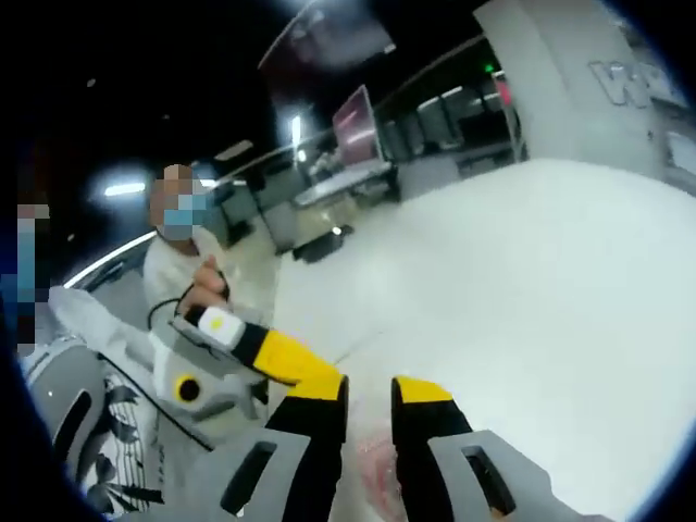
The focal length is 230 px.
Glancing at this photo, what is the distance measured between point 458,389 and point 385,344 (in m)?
0.090

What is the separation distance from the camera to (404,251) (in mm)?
389

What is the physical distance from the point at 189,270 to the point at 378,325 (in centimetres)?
53.0

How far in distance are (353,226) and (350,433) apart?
55.3 centimetres

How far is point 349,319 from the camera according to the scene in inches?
10.89

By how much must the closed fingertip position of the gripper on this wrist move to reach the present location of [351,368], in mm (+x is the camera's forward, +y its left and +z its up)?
(78, 22, -39)

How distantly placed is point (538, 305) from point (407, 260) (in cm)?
21.4

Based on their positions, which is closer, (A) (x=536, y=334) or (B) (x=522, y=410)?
(B) (x=522, y=410)

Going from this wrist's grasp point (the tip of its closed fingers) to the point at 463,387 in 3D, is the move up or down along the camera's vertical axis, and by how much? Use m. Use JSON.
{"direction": "down", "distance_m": 0.035}

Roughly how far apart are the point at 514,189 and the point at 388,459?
0.632m

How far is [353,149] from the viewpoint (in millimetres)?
717

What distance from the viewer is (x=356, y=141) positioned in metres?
0.677

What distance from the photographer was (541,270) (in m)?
0.215

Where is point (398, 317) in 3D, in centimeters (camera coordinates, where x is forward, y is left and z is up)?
(24.9, -4.0, -5.3)

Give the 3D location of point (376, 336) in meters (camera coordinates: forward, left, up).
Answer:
(0.234, -0.015, -0.071)

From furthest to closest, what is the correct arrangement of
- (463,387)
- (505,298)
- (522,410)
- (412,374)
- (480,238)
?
(480,238)
(505,298)
(412,374)
(463,387)
(522,410)

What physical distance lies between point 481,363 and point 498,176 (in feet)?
2.404

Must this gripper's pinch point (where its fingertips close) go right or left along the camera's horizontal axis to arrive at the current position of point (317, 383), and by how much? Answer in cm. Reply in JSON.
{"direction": "left", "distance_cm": 3.2}

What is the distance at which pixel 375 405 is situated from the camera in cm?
16.1

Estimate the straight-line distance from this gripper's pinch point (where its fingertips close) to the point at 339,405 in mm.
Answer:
53

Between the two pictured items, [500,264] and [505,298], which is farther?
[500,264]

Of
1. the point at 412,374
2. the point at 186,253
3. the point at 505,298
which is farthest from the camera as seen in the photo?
the point at 186,253

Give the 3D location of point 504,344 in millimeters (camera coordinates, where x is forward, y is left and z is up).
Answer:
(163, -122, -64)

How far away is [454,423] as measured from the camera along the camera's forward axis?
6.1 centimetres

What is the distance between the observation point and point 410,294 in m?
0.279

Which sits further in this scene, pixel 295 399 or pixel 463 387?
pixel 463 387

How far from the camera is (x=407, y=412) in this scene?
0.235 feet
